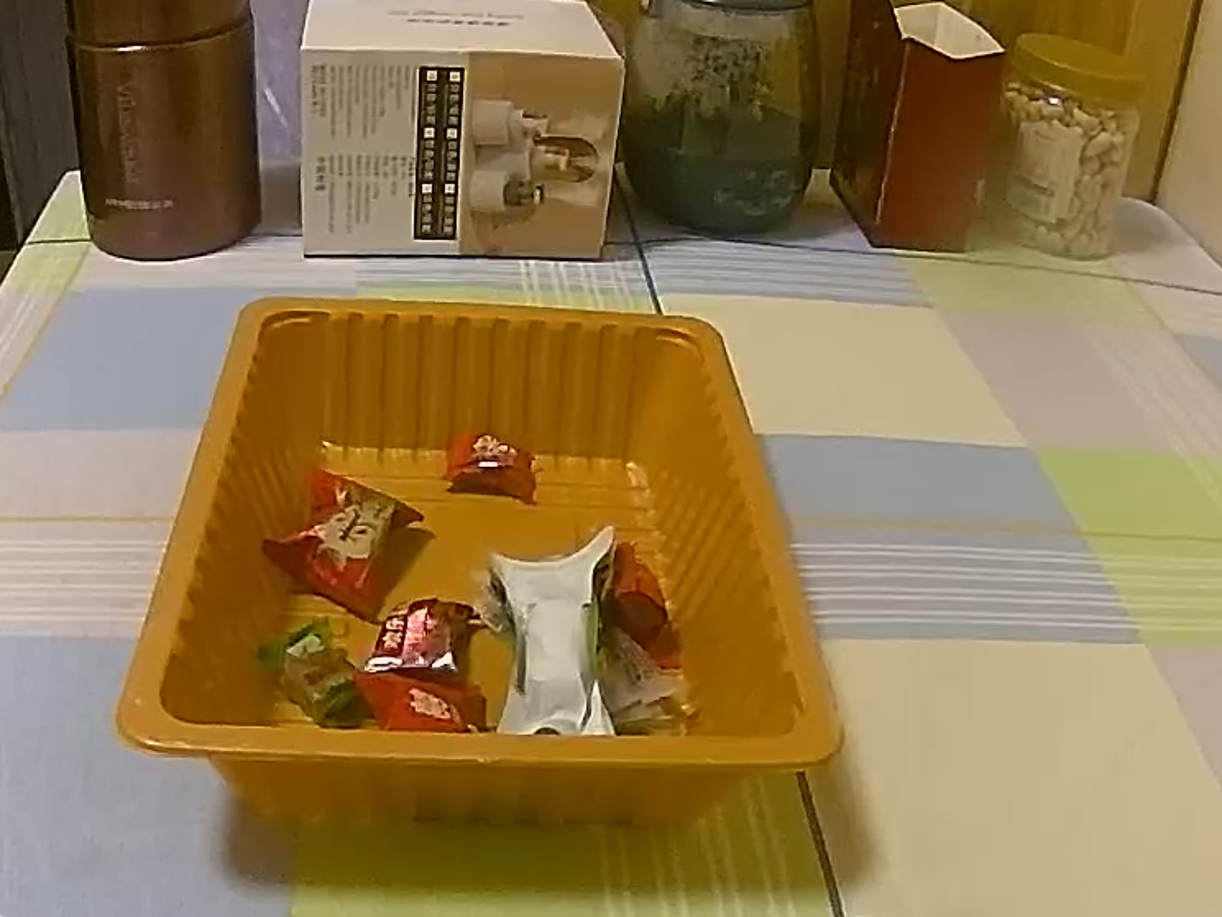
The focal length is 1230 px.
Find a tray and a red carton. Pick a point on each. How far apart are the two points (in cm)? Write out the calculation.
Tray: at (621, 405), depth ~ 54.4 cm
Red carton: at (922, 71), depth ~ 64.1 cm
Difference in the image plane ~ 31.6 cm
Depth difference = 64.1 - 54.4 = 9.7 cm
Total distance = sqrt(difference in the image plane**2 + depth difference**2) = sqrt(31.6**2 + 9.7**2) = 33.1 cm
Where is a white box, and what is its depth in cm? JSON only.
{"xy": [457, 115], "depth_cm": 64.6}
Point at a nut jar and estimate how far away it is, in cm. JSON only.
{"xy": [1068, 101], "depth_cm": 67.1}
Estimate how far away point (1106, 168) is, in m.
0.69
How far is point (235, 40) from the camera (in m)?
0.65
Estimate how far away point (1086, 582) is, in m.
0.49
